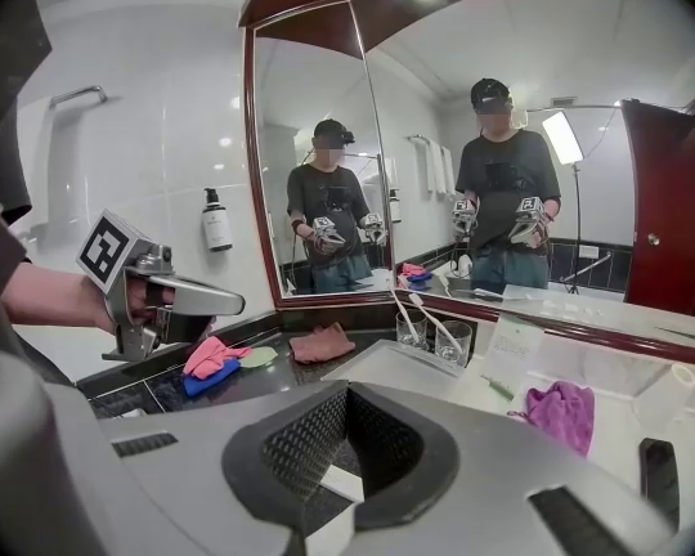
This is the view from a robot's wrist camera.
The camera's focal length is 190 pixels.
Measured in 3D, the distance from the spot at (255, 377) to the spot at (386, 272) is 18 in.
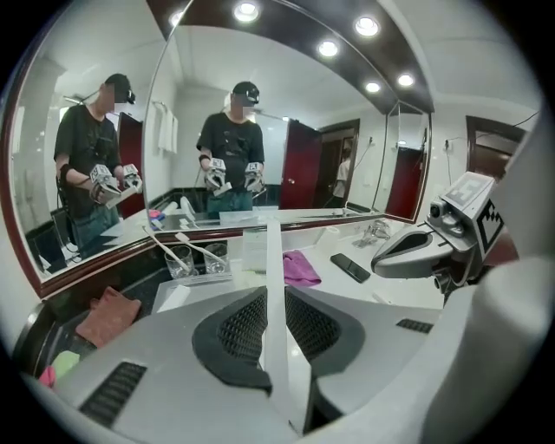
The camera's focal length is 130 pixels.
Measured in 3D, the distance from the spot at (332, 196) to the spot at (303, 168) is 23 in.
